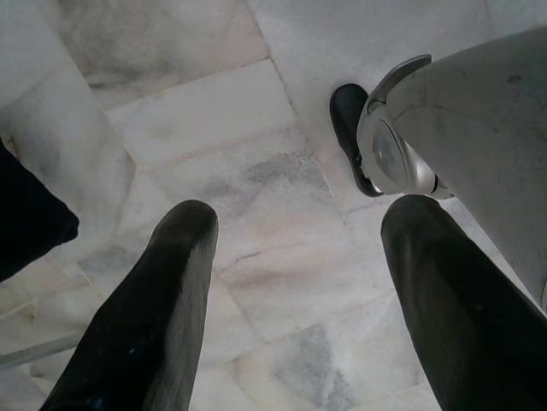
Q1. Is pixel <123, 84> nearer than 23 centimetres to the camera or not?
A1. no

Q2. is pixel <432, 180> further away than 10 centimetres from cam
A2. yes

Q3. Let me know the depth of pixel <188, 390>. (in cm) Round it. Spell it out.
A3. eight centimetres

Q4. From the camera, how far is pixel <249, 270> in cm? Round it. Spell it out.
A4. sixty-seven centimetres

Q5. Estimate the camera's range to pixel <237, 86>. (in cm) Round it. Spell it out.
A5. fifty-six centimetres

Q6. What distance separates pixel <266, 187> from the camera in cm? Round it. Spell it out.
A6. sixty-one centimetres

